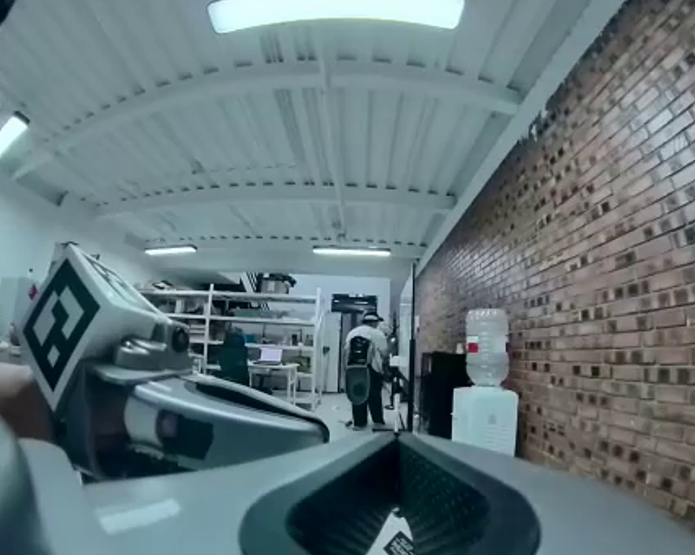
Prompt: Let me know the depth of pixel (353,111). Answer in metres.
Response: 1.90m

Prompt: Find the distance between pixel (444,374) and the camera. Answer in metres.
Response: 1.64m

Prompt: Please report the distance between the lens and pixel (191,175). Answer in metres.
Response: 2.80m

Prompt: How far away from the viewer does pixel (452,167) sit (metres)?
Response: 2.32m

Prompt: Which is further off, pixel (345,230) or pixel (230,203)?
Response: Pixel (345,230)

